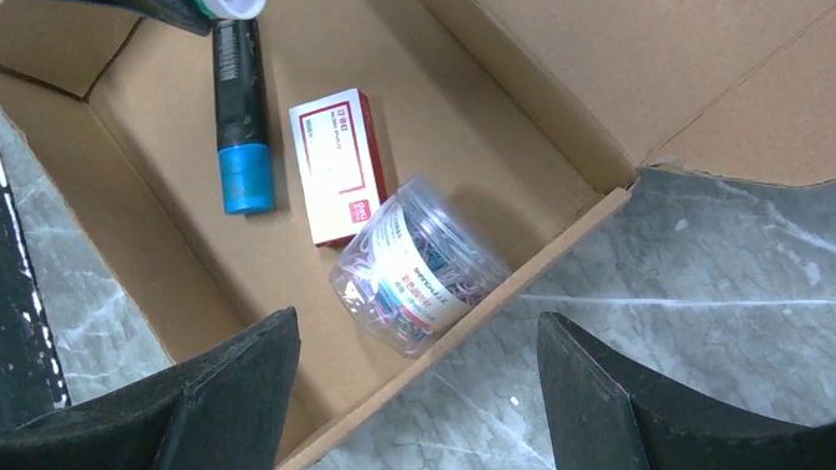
Lateral offset, tool tip to the box at x=335, y=145 in meters? Use a full sentence.
Taken left-right from the claw, the box at x=335, y=145 is located 0.044 m left.
How far must I translate sideways so my jaws align with the black-and-blue marker in meters? Use a full sentence.
I need to move sideways to line up with the black-and-blue marker, and the move is 0.091 m left.
How far forward of the tool tip is the box at x=335, y=145, along the tool axis in meters? Use a full sentence.
Only counting the approach direction, the box at x=335, y=145 is forward of the fingertip plane by 0.123 m.
How deep is the black-and-blue marker relative to the fingertips, in the gripper's pointing direction in meters? Use a full sentence.
The axial distance from the jaws to the black-and-blue marker is 0.127 m.
